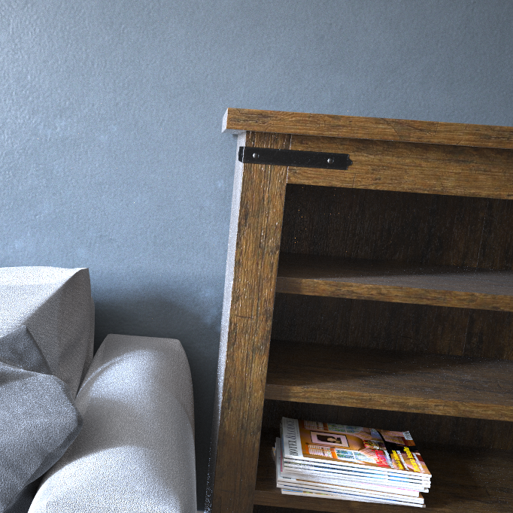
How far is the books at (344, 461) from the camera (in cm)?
152.7
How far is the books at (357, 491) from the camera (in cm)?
153.7
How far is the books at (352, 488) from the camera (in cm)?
153.6
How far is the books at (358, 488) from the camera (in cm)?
153.2
